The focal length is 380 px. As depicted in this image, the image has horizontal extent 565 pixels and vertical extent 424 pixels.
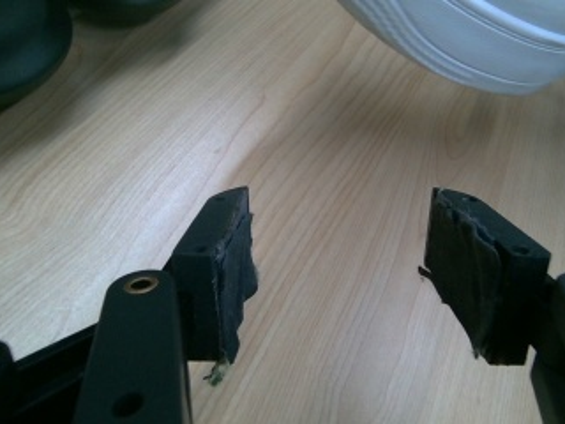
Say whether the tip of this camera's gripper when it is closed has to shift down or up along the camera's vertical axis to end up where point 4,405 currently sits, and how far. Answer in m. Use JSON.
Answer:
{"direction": "down", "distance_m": 0.025}

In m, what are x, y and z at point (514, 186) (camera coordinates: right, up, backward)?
(0.177, 0.019, -0.282)

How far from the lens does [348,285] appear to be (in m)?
0.202

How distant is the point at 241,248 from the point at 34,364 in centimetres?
4.4

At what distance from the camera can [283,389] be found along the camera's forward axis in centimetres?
17.1

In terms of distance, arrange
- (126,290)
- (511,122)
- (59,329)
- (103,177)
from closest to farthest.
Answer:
(126,290) → (59,329) → (103,177) → (511,122)

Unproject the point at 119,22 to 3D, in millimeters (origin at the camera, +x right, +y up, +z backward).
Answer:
(-94, 110, -226)

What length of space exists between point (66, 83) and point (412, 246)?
0.685ft

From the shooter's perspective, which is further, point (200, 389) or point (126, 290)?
point (200, 389)

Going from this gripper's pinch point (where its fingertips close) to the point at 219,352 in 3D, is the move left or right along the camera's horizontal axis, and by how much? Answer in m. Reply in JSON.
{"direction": "left", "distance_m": 0.028}

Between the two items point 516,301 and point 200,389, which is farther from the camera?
point 200,389

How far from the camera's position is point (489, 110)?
0.313 m

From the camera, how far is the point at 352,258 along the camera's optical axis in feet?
0.689

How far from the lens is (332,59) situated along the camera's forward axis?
275 millimetres

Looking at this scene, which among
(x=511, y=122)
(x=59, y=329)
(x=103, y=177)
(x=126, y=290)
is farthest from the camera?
(x=511, y=122)

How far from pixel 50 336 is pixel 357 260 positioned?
14.6 cm

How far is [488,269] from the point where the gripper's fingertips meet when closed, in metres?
0.046

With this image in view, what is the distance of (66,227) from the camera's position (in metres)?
0.172

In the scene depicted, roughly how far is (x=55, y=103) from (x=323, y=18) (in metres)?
0.198

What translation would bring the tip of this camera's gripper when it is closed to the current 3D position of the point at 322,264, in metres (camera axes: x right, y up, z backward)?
(0.006, -0.026, -0.092)

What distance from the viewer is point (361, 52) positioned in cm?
28.9

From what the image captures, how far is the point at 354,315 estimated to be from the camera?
19.6 cm

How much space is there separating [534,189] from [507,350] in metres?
0.265

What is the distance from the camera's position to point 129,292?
0.069 metres

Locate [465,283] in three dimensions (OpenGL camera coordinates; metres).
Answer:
(0.041, -0.016, -0.083)
